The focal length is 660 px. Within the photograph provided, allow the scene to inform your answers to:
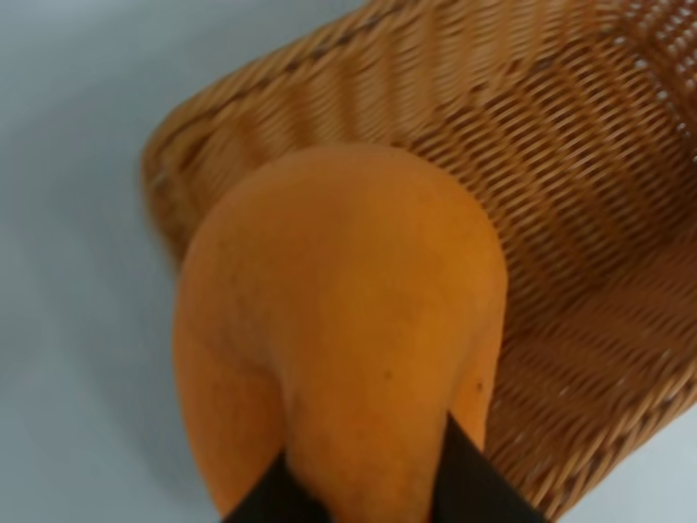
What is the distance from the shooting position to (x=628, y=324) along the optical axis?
1.003ft

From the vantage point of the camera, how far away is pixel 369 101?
0.960 feet

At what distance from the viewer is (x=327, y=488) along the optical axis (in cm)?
8.4

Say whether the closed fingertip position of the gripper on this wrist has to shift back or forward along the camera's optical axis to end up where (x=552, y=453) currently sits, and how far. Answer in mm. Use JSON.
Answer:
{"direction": "forward", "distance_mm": 130}

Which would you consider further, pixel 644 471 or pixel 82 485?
pixel 644 471

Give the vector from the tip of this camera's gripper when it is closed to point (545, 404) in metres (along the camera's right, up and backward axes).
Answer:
(0.077, -0.029, -0.157)

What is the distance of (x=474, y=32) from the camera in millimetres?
295

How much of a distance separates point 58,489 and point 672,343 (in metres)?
0.272

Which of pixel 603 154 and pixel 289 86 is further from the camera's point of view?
pixel 603 154

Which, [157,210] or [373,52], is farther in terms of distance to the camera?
[373,52]

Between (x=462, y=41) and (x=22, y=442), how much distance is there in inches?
10.36

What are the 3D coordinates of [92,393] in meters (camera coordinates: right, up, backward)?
(-0.119, -0.058, -0.301)

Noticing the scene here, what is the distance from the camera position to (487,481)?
0.087m

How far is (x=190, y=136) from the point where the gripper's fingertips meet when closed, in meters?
0.153

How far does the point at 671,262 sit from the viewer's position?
338 millimetres

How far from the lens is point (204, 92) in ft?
0.793

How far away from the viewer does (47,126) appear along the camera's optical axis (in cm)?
31.2

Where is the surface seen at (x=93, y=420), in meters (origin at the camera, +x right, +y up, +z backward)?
(-0.118, -0.070, -0.300)

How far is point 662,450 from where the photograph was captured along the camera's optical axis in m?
0.343

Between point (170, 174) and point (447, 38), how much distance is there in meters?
0.133

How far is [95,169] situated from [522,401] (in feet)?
0.730

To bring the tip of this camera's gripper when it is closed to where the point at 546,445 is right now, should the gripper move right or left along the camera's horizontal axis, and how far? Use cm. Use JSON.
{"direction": "right", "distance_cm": 7.1}

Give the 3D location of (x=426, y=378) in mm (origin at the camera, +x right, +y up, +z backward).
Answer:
(10, -16, -93)

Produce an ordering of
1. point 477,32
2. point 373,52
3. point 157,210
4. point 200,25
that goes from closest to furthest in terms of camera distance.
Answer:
point 157,210 → point 373,52 → point 477,32 → point 200,25

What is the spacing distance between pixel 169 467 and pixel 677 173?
0.300m

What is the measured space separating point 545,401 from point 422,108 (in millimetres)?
148

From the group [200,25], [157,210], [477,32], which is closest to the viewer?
[157,210]
